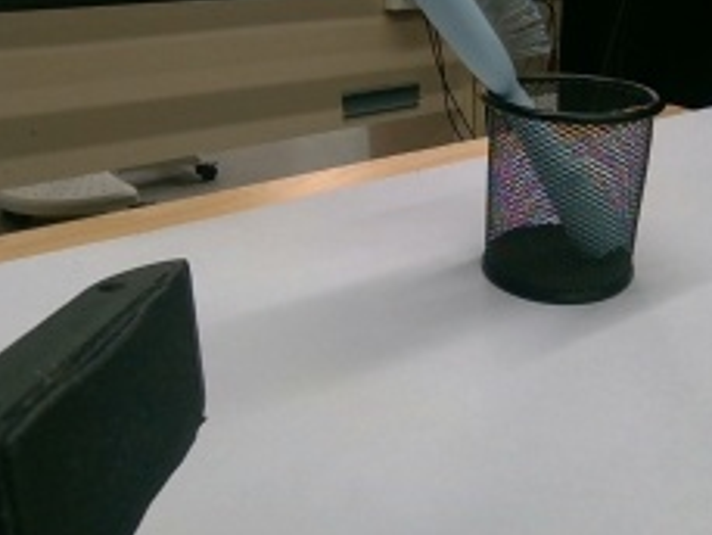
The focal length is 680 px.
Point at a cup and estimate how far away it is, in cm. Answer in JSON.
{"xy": [570, 141], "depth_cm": 30.6}
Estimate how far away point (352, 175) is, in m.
0.567
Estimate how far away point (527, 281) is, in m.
0.346
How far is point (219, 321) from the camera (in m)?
0.326
